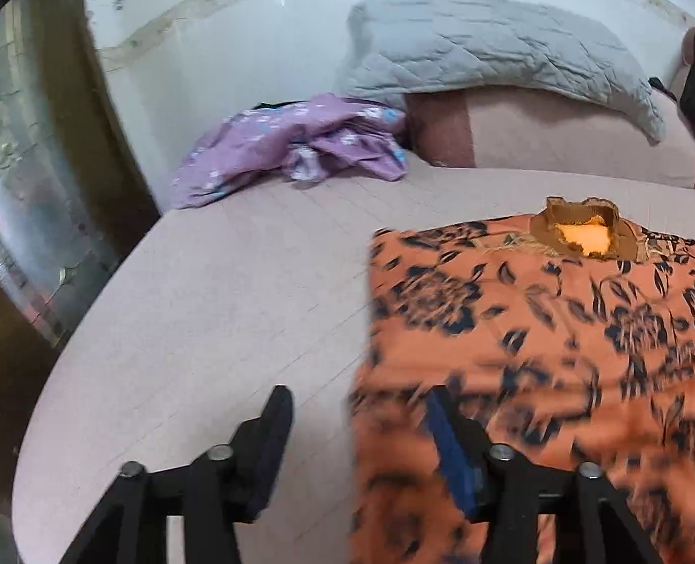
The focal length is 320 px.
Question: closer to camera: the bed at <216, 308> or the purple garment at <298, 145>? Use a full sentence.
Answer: Of the bed at <216, 308> and the purple garment at <298, 145>, the lower depth value goes to the bed.

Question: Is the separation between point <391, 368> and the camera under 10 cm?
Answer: nope

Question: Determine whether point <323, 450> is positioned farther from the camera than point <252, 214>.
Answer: nope

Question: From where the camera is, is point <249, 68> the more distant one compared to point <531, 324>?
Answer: yep

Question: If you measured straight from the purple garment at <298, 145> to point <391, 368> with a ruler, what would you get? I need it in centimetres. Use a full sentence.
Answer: The vector from the purple garment at <298, 145> to point <391, 368> has a length of 39 cm.

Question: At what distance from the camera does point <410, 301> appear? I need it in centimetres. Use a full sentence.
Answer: Looking through the camera, point <410, 301> is about 23 cm away.

